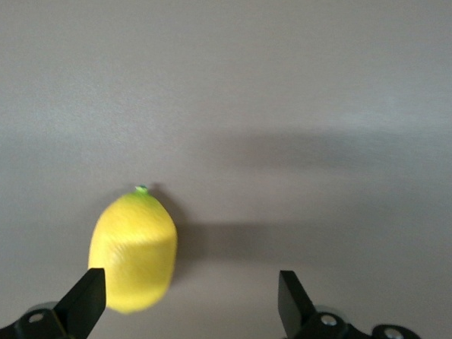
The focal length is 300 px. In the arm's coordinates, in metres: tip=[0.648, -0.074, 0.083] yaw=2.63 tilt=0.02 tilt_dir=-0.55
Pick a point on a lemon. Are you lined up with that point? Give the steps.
Lemon: pixel (134, 242)
Spot straight below the gripper: (201, 237)
Error right in the image ≈ -0.043 m
Error up in the image ≈ 0.013 m
Image right, in the arm's axes = (cos(yaw), sin(yaw)) = (cos(2.63), sin(2.63)) = (-0.872, 0.490)
Image up, in the arm's axes = (-sin(yaw), cos(yaw)) = (-0.490, -0.872)
Move = error right * image right + error up * image up = -0.043 * (-0.872, 0.490) + 0.013 * (-0.490, -0.872) = (0.031, -0.032) m
New position = tip + move = (0.648, -0.074) + (0.031, -0.032) = (0.679, -0.106) m
Distance to move = sqrt(0.031^2 + (-0.032)^2) = 0.045 m
Lined up (within 0.02 m)? 0.045 >= 0.02, so no
